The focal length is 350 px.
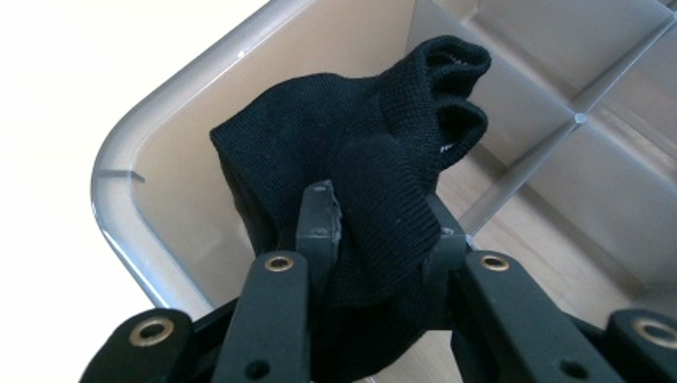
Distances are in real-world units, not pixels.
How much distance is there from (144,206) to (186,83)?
0.032m

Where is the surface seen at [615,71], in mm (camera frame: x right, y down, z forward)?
(122, -53, 151)

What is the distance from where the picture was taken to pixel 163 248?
0.077 m

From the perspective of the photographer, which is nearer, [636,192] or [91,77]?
[636,192]

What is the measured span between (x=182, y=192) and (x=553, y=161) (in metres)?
0.147

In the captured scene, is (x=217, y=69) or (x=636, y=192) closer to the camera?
(x=217, y=69)

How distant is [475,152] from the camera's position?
0.547 feet

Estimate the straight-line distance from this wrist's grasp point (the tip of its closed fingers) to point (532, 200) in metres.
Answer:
0.096

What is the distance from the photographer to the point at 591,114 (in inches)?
6.83

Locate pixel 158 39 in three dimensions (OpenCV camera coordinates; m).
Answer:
(-0.097, -0.083, 0.187)

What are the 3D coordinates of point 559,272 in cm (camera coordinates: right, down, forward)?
(9.8, 3.5, 15.2)

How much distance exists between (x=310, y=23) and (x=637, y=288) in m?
0.173

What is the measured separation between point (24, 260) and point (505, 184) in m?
0.217

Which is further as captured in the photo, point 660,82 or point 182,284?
point 660,82

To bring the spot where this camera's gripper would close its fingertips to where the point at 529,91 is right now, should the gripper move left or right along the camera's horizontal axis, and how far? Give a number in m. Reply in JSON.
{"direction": "right", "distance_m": 0.063}

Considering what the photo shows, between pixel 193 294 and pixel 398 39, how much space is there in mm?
135

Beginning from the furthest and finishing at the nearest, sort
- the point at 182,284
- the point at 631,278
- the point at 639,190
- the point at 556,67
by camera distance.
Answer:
the point at 556,67 > the point at 631,278 > the point at 639,190 > the point at 182,284

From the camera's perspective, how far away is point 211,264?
15.4 centimetres

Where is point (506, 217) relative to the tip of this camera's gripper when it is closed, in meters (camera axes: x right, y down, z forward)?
(0.069, 0.004, 0.047)

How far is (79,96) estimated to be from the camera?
0.178 metres

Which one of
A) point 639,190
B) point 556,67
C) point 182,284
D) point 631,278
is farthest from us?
point 556,67

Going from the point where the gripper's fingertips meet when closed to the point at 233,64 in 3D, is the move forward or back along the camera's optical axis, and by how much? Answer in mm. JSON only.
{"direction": "back", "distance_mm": 23}

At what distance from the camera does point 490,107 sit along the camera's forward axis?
14.8 cm

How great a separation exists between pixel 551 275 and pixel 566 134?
0.218 feet

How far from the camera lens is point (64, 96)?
0.586 ft

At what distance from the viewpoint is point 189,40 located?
18.6cm

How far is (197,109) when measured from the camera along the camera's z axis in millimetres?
90
